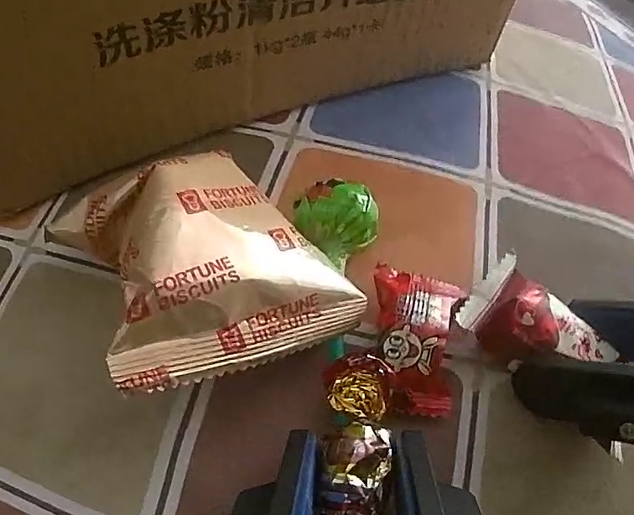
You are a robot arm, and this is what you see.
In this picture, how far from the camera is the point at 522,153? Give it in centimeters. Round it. Somewhere near 20 centimeters.
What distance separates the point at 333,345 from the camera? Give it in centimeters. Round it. 14 centimeters or so.
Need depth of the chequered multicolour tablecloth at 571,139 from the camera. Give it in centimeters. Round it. Looks like 21 centimeters.
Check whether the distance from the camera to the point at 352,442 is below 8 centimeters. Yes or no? no
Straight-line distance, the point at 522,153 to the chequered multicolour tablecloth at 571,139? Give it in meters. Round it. About 0.03 meters apart.
